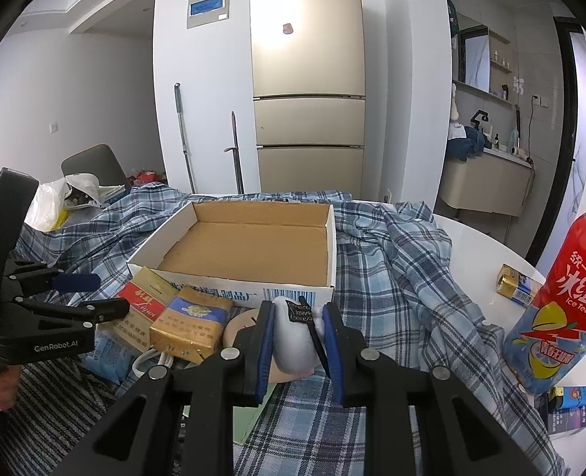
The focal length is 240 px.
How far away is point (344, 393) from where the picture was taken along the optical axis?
0.194 feet

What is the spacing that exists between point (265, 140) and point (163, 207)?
0.764 m

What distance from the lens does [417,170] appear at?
1.156 meters

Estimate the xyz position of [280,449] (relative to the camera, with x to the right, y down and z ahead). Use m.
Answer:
(-0.009, 0.148, 0.120)

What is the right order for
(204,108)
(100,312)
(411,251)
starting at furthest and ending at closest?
(204,108) → (411,251) → (100,312)

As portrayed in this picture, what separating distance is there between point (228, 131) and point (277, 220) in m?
1.441

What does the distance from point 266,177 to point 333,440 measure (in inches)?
46.26

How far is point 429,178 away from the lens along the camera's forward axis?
3.828 feet

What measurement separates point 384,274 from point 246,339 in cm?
22.0

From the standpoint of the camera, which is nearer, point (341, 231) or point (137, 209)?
point (341, 231)

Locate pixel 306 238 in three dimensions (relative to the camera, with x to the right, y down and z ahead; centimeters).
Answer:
(1.9, 0.1, 35.0)

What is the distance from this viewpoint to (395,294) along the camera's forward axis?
0.248m

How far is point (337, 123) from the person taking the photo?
3.335ft

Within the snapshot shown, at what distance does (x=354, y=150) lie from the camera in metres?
1.068

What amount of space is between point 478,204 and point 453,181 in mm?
260

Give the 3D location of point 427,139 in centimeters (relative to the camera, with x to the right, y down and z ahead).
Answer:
(71.0, -52.8, 105.3)

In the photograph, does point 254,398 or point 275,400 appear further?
point 275,400

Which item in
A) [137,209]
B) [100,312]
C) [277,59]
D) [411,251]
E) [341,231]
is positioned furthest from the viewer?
[277,59]

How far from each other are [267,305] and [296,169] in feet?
3.633

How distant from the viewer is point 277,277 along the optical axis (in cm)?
28.1

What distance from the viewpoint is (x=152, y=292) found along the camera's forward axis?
0.202m

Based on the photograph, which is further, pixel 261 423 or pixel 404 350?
pixel 404 350

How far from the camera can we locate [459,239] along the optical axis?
348 millimetres
